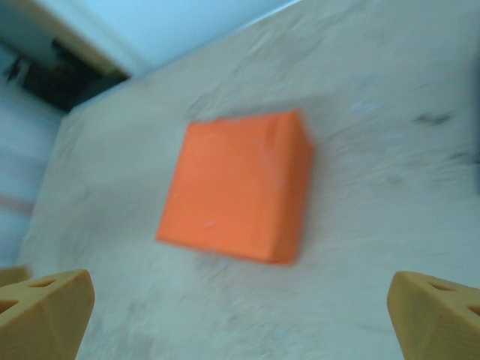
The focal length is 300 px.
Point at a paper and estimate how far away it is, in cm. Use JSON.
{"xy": [236, 187], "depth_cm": 30.0}
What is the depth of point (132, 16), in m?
0.584
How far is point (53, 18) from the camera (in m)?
0.596
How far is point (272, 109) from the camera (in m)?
0.413
